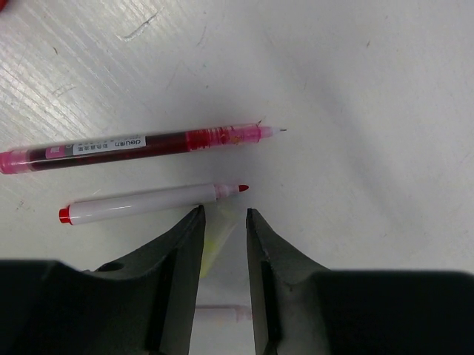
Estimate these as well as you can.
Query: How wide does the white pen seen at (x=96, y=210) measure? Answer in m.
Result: Approximately 0.010 m.
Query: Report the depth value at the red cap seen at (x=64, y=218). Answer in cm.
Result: Approximately 13.5 cm.
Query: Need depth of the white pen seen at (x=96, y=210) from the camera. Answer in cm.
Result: Approximately 13.8 cm.
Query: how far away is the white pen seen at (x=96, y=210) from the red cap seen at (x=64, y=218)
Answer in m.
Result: Approximately 0.014 m.
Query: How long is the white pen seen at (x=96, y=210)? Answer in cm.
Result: Approximately 9.2 cm.
